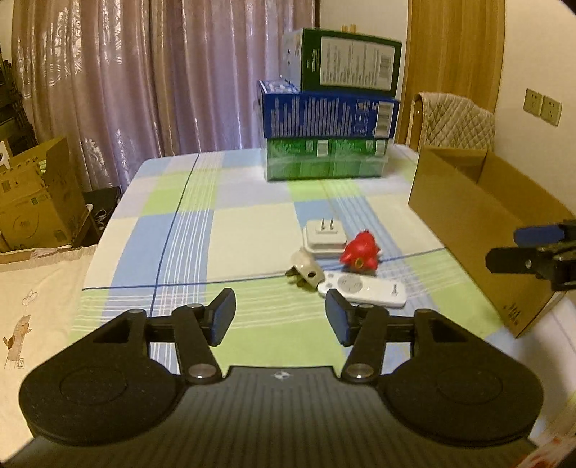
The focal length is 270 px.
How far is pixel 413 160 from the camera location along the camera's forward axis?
2.247 feet

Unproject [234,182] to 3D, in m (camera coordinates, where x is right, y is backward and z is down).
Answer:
(-0.099, -0.558, -0.098)

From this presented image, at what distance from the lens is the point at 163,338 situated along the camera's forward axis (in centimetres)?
8.8

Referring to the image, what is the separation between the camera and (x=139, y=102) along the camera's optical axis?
121.5cm

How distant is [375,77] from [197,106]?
1.133 meters

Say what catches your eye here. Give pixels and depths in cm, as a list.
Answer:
- quilted cover (453, 118): 68.9 cm
- white plug adapter (324, 237): 37.7 cm
- white remote (363, 291): 31.7 cm
- open cardboard box (478, 223): 31.1 cm
- beige plug (304, 270): 31.8 cm

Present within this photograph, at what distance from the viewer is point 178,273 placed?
354mm

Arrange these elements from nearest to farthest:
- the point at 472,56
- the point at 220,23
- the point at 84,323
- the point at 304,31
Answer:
the point at 84,323
the point at 304,31
the point at 472,56
the point at 220,23

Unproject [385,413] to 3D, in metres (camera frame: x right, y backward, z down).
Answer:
(0.022, -0.044, 0.039)

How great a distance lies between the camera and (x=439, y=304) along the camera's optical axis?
1.008ft

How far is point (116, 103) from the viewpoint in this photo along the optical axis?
3.856 ft

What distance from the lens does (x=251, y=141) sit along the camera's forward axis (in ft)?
4.933

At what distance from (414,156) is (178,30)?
4.109 feet

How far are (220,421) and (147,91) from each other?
1.553 metres

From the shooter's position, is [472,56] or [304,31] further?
[472,56]

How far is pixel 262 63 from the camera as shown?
1.233 m

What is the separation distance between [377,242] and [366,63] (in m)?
0.334
